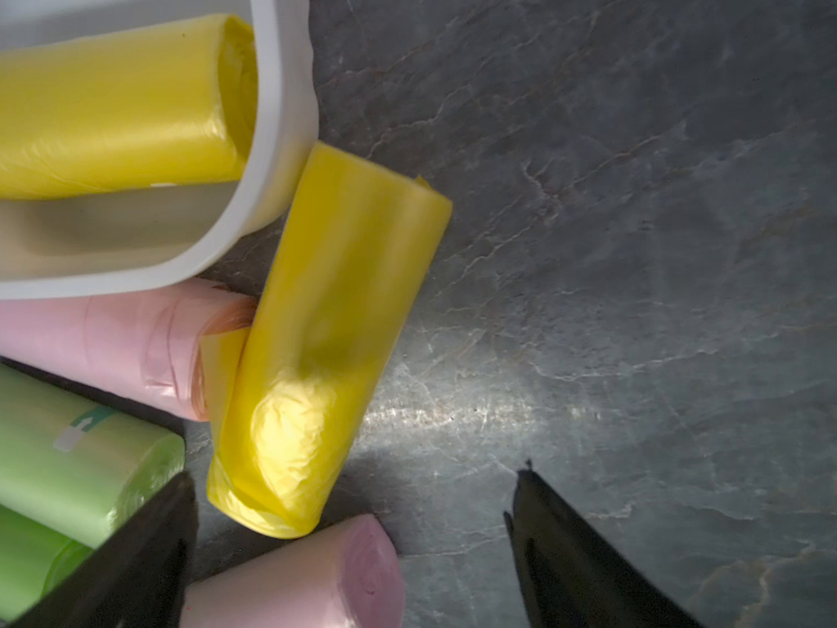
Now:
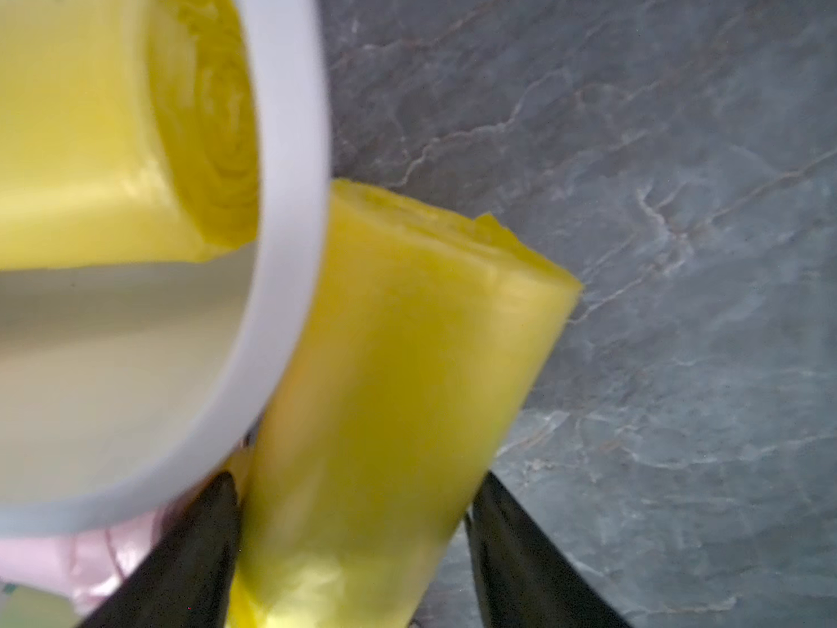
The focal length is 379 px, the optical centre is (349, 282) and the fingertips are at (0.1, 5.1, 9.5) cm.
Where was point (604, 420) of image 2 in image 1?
[512, 336]
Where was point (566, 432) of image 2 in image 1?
[484, 346]
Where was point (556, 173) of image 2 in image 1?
[467, 151]
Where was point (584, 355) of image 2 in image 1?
[494, 284]
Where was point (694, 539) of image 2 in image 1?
[590, 446]
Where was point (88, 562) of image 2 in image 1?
[155, 361]
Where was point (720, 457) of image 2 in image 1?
[601, 372]
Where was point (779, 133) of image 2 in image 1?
[611, 127]
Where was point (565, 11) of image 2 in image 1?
[466, 50]
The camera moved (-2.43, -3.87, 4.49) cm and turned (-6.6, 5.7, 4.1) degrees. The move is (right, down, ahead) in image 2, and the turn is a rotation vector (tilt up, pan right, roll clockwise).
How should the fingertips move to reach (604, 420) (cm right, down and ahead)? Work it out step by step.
Same point in image 1: (512, 336)
Lens distortion: small
Without the rotation = (512, 336) rotated by (6.6, -5.7, -4.1) degrees = (470, 281)
Shift in y = 281 - 420 = -139 px
Pixels from centre = 281 - 282 = -1 px
Depth = (focal length × move down - pixels from centre × move ahead) / shift = (379 × (-3.87) - (-1) × 4.49) / (-139) = (-1466.73 - (-4.49)) / (-139) = -1462.24 / (-139) = 10.5 cm
Right of the camera ≈ 7.1 cm
Down from the camera ≈ 3.6 cm
Offset = (right, down, depth) - fingertips = (7.1, 3.6, 10.5) - (0.1, 5.1, 9.5) = (7.0, -1.5, 1.0) cm
Is that point where the fingertips would close? no
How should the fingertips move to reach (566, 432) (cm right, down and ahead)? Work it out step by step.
Same point in image 1: (484, 346)
Lens distortion: small
Without the rotation = (484, 346) rotated by (6.6, -5.7, -4.1) degrees = (444, 292)
Shift in y = 292 - 432 = -140 px
Pixels from centre = 292 - 282 = 10 px
Depth = (focal length × move down - pixels from centre × move ahead) / shift = (379 × (-3.87) - 10 × 4.49) / (-140) = (-1466.73 - 44.9) / (-140) = -1511.63 / (-140) = 10.8 cm
Right of the camera ≈ 6.2 cm
Down from the camera ≈ 4.0 cm
Offset = (right, down, depth) - fingertips = (6.2, 4.0, 10.8) - (0.1, 5.1, 9.5) = (6.1, -1.1, 1.3) cm
Is that point where the fingertips would close? no
